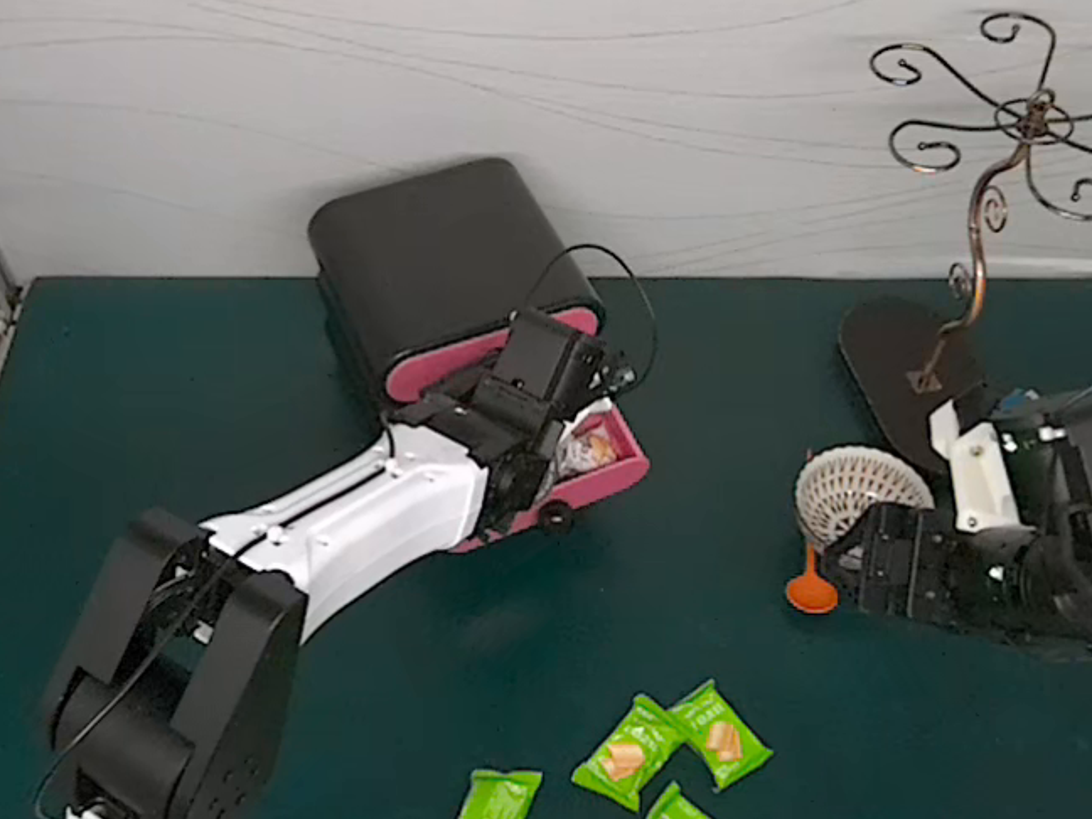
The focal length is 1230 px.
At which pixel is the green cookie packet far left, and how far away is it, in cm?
(496, 808), 87.4 cm
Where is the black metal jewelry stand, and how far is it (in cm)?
(1037, 120), 90.5 cm
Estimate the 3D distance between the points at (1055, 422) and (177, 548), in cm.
41.8
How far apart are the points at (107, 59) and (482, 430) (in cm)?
59.2
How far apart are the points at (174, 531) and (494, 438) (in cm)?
21.9
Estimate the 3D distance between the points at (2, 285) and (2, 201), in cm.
10.0
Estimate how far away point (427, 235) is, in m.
1.075
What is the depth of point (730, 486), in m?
1.016
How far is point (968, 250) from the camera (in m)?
1.018
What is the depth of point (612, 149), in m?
1.163
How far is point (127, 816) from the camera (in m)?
0.540
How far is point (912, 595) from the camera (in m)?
0.693
